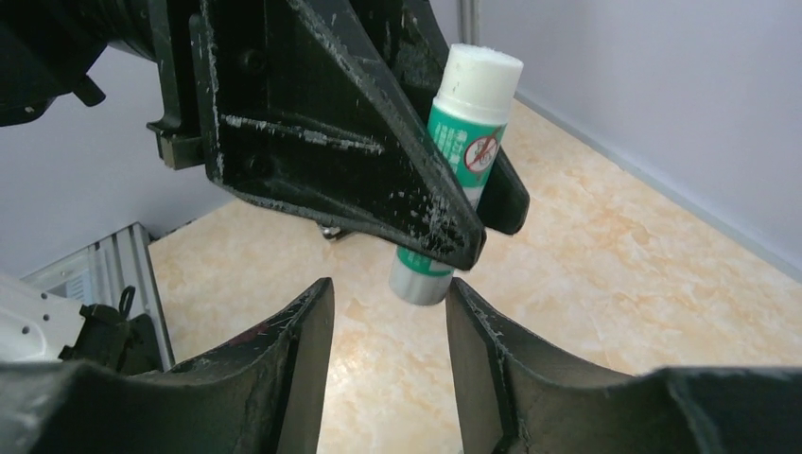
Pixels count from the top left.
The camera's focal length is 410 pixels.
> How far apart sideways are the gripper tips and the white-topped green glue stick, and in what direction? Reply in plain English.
Around 2.0 centimetres right.
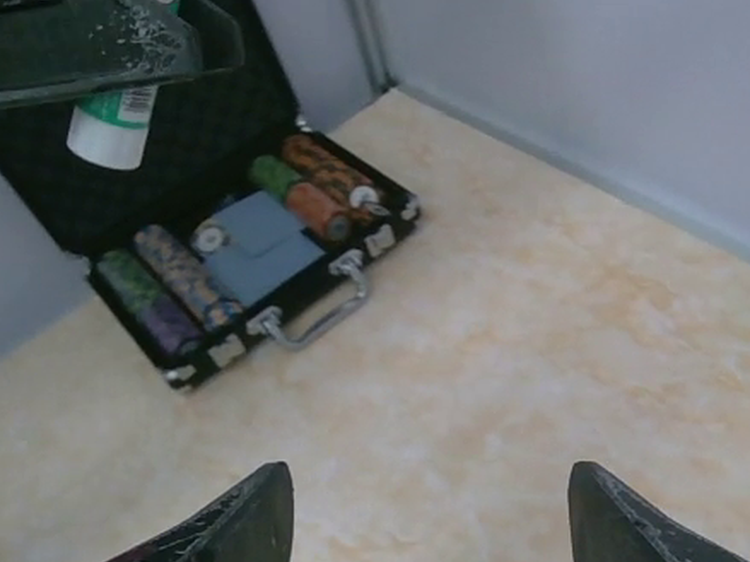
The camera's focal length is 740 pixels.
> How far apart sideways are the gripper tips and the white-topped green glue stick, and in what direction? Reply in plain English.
Around 8.7 centimetres left.
